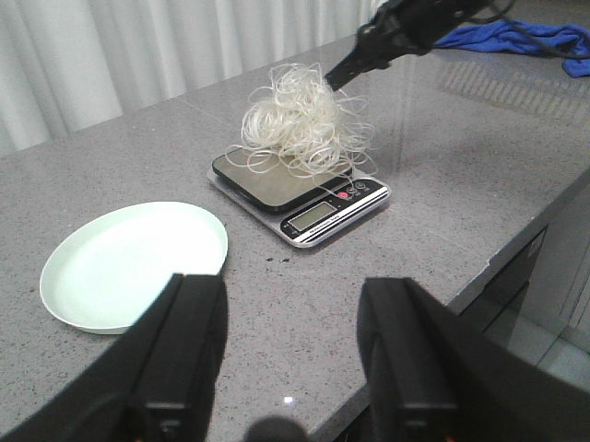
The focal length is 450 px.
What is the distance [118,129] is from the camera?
2.498 feet

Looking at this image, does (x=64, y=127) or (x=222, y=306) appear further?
(x=64, y=127)

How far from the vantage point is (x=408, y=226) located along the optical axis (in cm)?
50.0

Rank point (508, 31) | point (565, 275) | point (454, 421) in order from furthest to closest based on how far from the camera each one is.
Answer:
point (565, 275) → point (508, 31) → point (454, 421)

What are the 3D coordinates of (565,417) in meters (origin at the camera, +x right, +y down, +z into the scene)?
(0.037, 0.030, 0.062)

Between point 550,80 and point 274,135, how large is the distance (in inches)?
21.73

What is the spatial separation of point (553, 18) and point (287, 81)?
85.0 centimetres

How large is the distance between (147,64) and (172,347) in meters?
0.826

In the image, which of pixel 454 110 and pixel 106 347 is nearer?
pixel 106 347

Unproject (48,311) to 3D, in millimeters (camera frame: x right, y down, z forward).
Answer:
(-235, 106, 434)

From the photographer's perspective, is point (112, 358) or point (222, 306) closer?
point (112, 358)

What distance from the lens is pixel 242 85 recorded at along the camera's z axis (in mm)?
893

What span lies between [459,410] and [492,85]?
2.724 ft

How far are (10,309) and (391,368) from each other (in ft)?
1.530

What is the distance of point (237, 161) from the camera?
1.875ft

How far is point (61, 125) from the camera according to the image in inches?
30.53

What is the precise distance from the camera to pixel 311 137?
0.538m

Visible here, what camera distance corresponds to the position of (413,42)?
44.4 centimetres

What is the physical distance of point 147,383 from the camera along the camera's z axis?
3.06 inches

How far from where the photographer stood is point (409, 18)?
0.427 m

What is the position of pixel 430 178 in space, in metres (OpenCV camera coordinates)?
(0.171, -0.029, 0.578)

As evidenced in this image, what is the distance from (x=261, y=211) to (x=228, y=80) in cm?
49.4

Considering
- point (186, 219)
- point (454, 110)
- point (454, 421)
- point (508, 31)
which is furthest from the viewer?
point (508, 31)
